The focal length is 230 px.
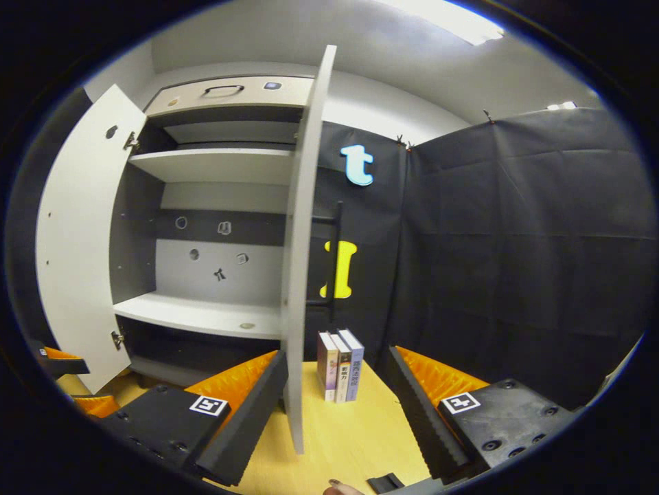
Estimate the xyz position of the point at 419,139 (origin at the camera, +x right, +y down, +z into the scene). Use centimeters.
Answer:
(64.0, -88.5, 130.3)

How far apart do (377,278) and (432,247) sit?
34.0 cm

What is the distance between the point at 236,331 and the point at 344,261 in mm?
727

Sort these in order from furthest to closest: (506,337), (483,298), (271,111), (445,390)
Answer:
1. (483,298)
2. (506,337)
3. (271,111)
4. (445,390)

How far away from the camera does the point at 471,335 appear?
724 mm

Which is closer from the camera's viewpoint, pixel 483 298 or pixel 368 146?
pixel 483 298

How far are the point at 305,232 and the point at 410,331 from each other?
106.7cm

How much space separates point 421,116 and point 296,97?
1454mm

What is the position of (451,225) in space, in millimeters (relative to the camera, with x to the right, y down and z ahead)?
(565, -121, 905)

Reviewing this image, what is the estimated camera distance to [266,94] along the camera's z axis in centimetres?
42.3

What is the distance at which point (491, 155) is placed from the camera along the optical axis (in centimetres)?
70.0

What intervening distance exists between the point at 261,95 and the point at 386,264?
102.8cm

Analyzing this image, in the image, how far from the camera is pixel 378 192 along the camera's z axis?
1.139m

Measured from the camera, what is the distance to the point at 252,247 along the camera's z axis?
666 mm

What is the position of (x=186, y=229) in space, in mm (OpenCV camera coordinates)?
(-473, -71, 614)

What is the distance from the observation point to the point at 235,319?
50.3 centimetres

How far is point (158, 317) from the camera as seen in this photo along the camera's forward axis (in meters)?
0.382

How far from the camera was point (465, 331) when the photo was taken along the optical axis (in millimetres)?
757

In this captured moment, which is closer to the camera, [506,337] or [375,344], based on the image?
[506,337]

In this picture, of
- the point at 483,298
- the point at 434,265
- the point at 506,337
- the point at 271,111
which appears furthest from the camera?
the point at 434,265

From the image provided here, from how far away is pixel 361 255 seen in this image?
110.9 centimetres

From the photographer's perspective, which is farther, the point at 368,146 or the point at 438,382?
the point at 368,146

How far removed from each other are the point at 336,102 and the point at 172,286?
1.443 metres
